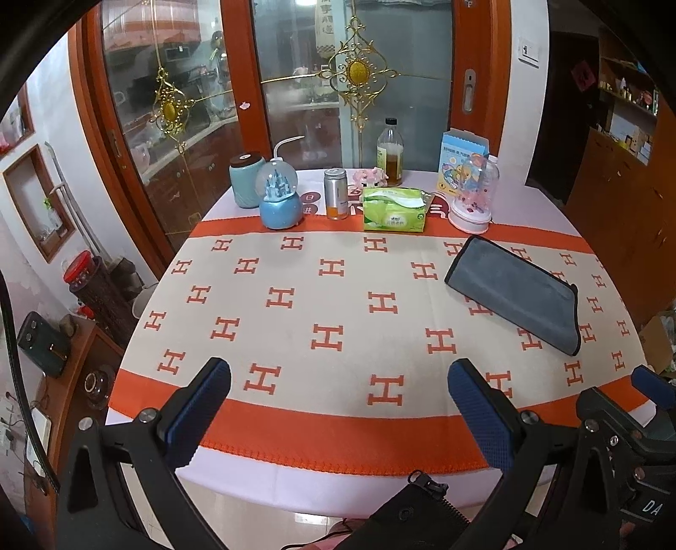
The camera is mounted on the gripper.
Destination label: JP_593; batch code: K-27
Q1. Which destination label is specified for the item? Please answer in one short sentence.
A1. The specified destination label is JP_593.

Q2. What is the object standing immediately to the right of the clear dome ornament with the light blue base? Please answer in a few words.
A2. A metal drink can

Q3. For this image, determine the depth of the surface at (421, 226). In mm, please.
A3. 534 millimetres

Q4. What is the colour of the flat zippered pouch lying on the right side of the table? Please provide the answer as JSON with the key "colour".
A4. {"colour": "grey"}

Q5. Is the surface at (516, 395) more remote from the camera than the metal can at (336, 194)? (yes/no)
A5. no

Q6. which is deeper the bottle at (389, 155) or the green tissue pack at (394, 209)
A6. the bottle

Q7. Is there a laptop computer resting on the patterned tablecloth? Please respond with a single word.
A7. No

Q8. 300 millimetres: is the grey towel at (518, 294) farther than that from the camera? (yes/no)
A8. yes

